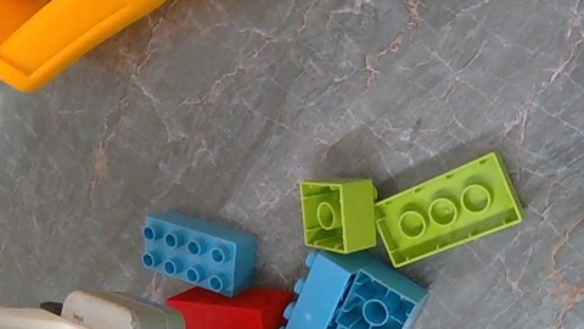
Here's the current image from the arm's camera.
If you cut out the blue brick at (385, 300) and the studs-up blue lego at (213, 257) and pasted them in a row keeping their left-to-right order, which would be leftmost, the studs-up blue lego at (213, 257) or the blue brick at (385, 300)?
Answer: the studs-up blue lego
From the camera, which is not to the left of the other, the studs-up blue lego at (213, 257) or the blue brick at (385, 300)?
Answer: the blue brick
